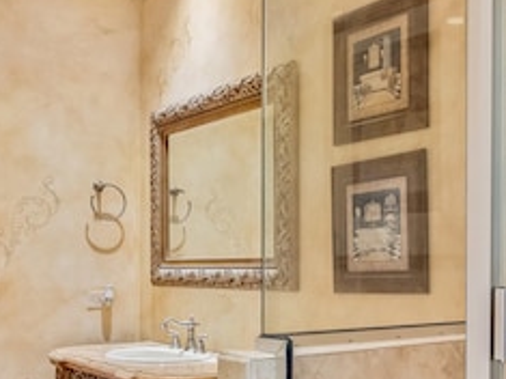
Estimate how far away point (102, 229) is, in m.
3.486
